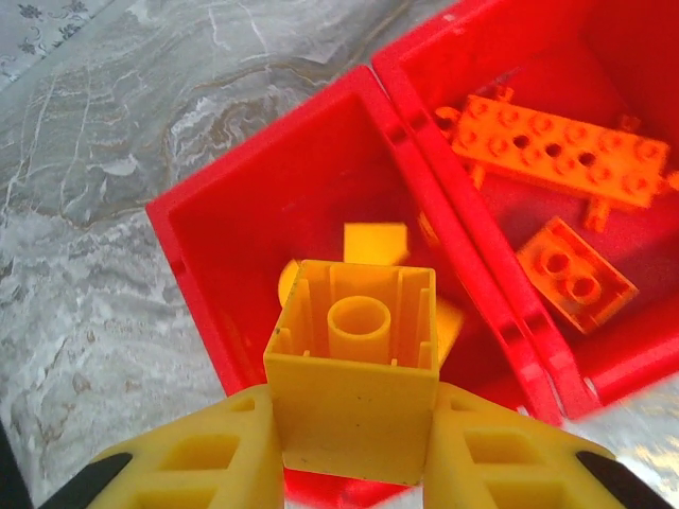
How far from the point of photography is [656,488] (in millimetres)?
205

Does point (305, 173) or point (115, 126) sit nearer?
point (305, 173)

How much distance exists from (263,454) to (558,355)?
12.2 centimetres

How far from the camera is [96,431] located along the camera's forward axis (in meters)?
0.285

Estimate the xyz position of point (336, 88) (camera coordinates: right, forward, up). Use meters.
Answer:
(-0.003, 0.173, 0.070)

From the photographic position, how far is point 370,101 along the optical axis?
0.552 ft

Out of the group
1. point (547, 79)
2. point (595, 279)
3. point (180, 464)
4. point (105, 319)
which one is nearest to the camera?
point (180, 464)

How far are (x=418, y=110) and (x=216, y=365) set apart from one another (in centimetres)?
13.5

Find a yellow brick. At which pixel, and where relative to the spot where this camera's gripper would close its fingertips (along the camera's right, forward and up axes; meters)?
(355, 392), offset (0.001, -0.017, 0.010)

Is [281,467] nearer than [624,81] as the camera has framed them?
Yes

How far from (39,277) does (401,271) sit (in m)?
0.318

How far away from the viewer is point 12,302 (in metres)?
0.309

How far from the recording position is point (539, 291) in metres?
0.197

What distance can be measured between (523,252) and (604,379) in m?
0.064

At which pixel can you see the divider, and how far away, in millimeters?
[424, 180], 162 millimeters

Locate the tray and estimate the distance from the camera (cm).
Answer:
(186, 281), 18.5 cm

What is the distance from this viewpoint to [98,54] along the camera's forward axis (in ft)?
0.994

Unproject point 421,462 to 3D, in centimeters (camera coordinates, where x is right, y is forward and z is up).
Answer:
(1.5, 8.0, -4.0)

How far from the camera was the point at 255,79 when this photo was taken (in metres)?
0.271

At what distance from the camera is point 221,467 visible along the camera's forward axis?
0.071 m
